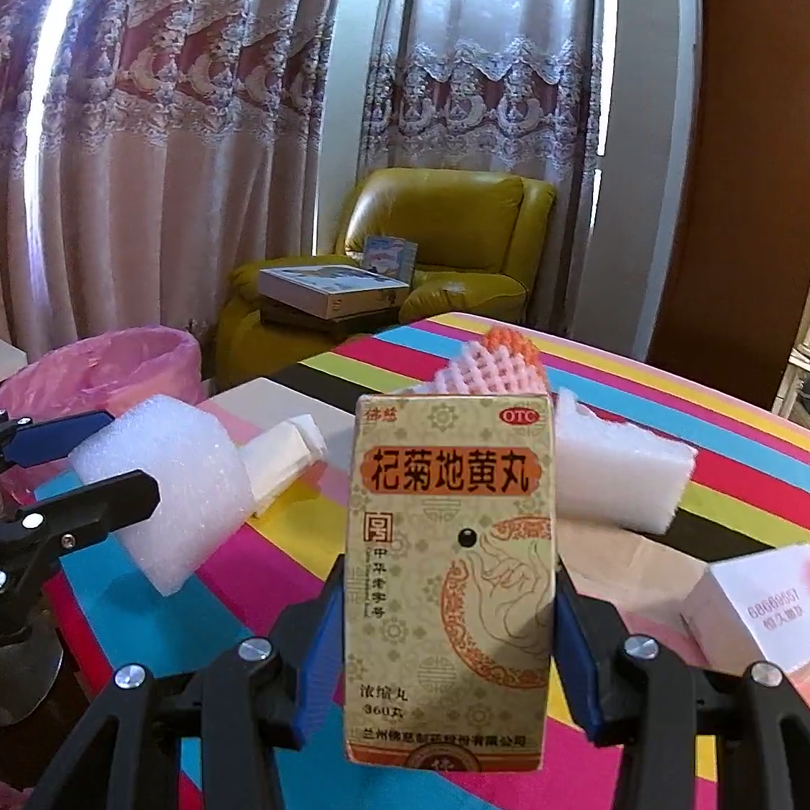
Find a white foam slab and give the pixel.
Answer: (x=616, y=465)
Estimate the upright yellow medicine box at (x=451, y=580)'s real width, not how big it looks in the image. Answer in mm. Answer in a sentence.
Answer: The upright yellow medicine box at (x=451, y=580) is roughly 50mm across.
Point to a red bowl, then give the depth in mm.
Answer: There isn't a red bowl in this view.
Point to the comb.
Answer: I can't spot any comb.
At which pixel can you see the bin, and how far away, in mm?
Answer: (x=100, y=372), 403mm
